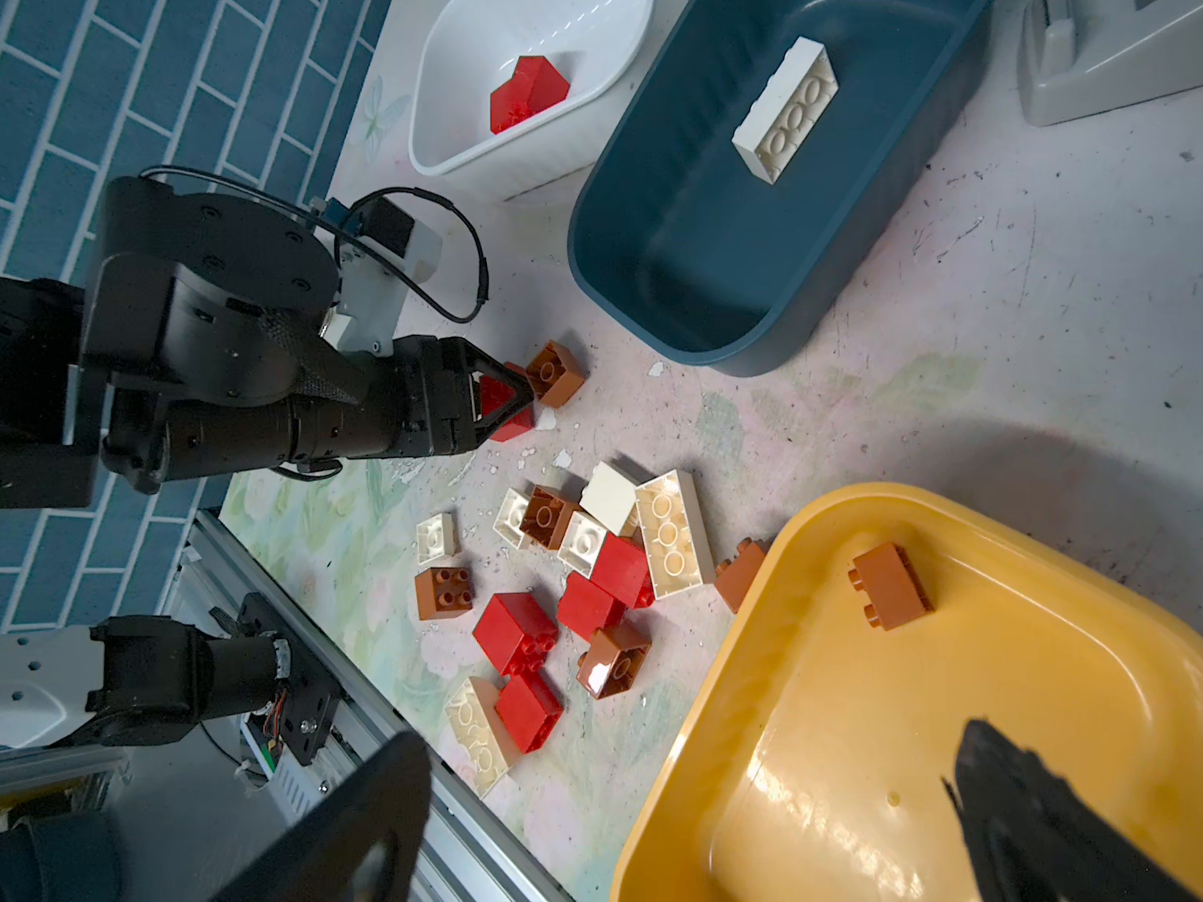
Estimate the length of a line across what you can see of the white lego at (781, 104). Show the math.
Real span ≈ 3.8 cm
Edges: (762, 92), (813, 126)
Apparent span = √((813 − 762)² + (126 − 92)²) = 61 px
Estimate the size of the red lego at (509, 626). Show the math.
Real span ≈ 5.2 cm
Edges: (489, 602), (541, 665)
Apparent span = √((541 − 489)² + (665 − 602)²) = 82 px
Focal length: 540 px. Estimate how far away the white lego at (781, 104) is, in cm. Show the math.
Distance = focal length × real span / apparent span = 540 × 3.8 / 61 = 33.6 cm
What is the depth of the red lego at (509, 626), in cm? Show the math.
Distance = focal length × real span / apparent span = 540 × 5.2 / 82 = 34.2 cm
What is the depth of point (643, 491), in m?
0.32
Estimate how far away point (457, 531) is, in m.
0.43
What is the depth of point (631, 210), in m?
0.35
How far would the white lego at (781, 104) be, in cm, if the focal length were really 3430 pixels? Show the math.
Distance = focal length × real span / apparent span = 3430 × 3.8 / 61 = 213.7 cm
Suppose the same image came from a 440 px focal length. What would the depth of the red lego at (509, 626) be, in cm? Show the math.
Distance = focal length × real span / apparent span = 440 × 5.2 / 82 = 27.9 cm
